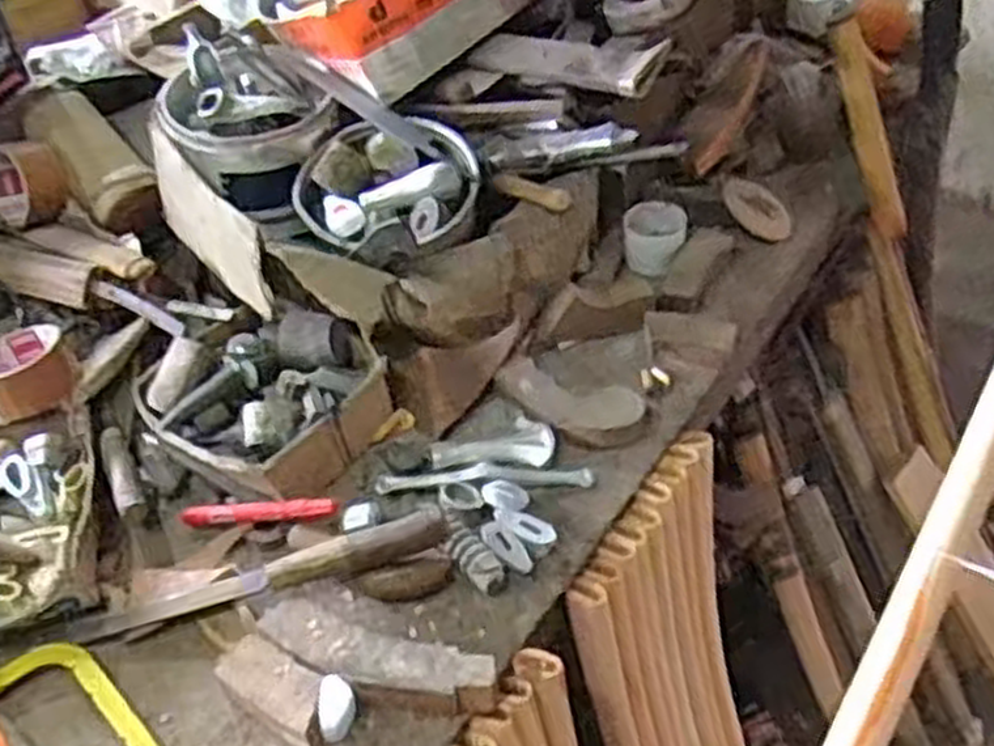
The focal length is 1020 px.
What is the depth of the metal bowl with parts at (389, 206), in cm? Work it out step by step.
Edge pixels: (291, 192), (480, 192)
Real size ≈ 18.1 cm
Apparent size = 480 - 291 = 189 px
Depth = focal length * real size / apparent size = 1020 * 18.1 / 189 = 97.7 cm
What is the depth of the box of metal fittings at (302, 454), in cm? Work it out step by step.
Edge pixels: (146, 426), (393, 408)
Real size ≈ 22.6 cm
Apparent size = sqrt((393 - 146)^2 + (426 - 408)^2) = 248 px
Depth = focal length * real size / apparent size = 1020 * 22.6 / 248 = 93.0 cm
